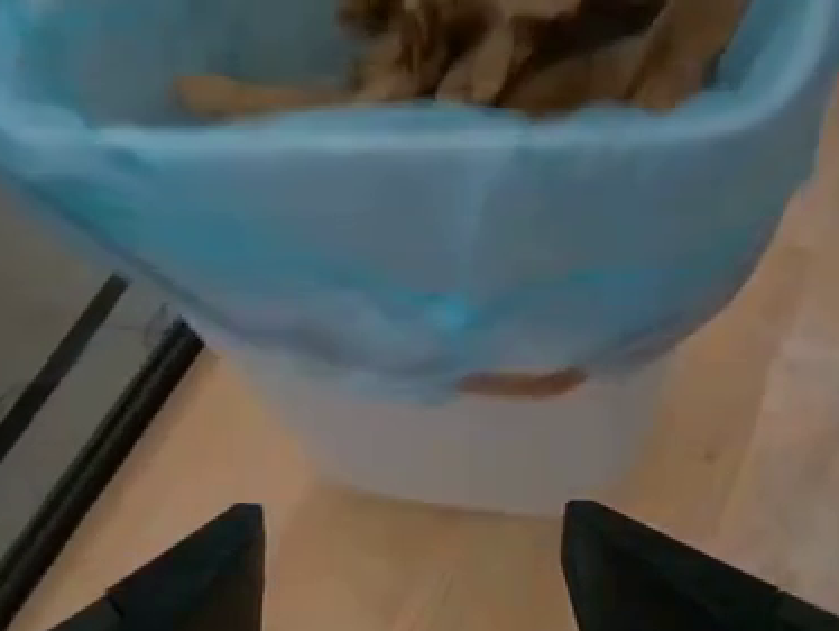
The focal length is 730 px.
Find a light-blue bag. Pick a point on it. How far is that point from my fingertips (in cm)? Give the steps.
Where the fingertips would meet: pixel (424, 537), depth ~ 11.0 cm
Light-blue bag: pixel (409, 245), depth ~ 17.7 cm
Ahead = object depth - fingertip depth = 17.7 - 11.0 = 6.7 cm
Right of the fingertips ~ 0.3 cm
Down from the fingertips ~ -5.9 cm
Total distance = sqrt(ahead**2 + right**2 + down**2) = sqrt(6.7**2 + 0.3**2 + (-5.9)**2) = 8.9 cm
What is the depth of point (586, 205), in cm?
16.0
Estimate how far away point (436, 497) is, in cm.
41.1
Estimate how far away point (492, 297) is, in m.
0.18
